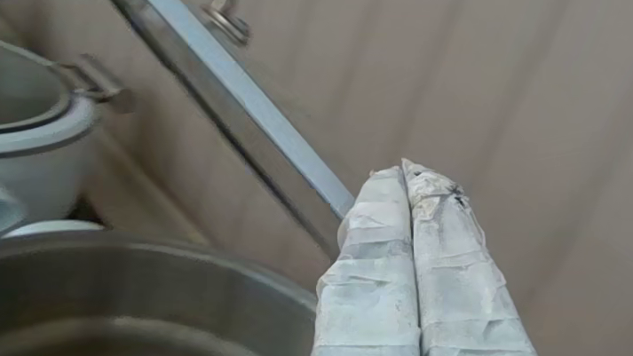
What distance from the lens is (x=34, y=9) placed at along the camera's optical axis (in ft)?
3.399

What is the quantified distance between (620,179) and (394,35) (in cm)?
21.0

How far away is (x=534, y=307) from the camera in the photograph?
37.7 centimetres

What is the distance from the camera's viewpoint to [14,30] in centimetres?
110.1

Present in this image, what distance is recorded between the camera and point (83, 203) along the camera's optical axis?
67.1 centimetres

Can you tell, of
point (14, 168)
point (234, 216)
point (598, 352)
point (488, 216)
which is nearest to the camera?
point (598, 352)

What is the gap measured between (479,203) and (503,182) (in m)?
0.025

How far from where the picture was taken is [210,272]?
442 millimetres

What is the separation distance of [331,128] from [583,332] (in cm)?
27.1

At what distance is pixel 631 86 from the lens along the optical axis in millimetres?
329

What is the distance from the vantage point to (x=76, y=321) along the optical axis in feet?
1.407

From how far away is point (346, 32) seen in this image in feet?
1.640

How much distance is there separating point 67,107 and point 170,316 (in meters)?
0.277

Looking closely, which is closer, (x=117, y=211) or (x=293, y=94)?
(x=293, y=94)

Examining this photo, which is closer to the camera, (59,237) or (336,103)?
(59,237)

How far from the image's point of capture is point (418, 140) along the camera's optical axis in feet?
1.471

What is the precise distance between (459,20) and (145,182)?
46.3cm

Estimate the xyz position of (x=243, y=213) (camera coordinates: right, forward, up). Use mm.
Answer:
(-77, 615, -39)

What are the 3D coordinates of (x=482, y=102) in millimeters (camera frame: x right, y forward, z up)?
(119, 405, 53)

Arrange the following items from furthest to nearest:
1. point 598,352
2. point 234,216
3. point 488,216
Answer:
point 234,216 > point 488,216 > point 598,352

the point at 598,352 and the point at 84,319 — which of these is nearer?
the point at 598,352

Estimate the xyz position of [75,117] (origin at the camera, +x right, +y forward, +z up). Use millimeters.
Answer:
(-241, 599, 59)

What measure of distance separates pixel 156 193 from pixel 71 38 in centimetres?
36.4
